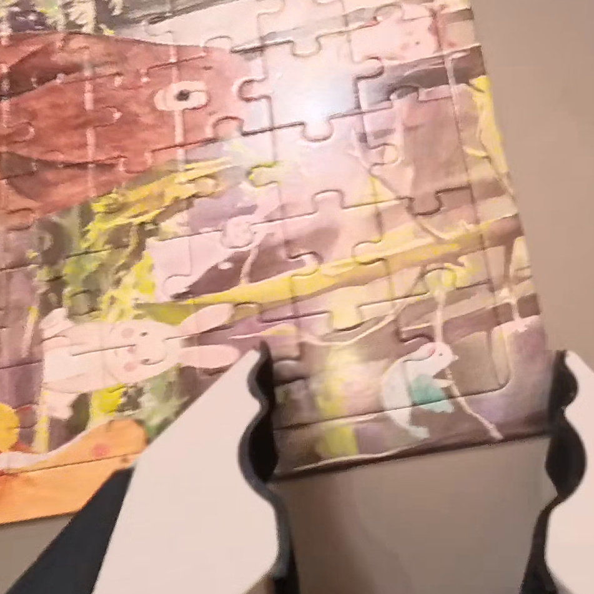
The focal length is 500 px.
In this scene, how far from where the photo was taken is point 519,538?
0.122 metres

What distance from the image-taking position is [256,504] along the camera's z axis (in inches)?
3.16

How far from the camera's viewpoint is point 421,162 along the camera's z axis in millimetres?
174

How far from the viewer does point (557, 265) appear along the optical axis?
0.148 meters

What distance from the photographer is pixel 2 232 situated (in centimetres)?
20.6

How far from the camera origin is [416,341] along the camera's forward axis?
152 millimetres

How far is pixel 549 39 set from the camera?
17.8 centimetres

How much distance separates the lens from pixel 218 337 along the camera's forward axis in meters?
0.171

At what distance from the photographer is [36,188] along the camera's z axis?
8.25 inches
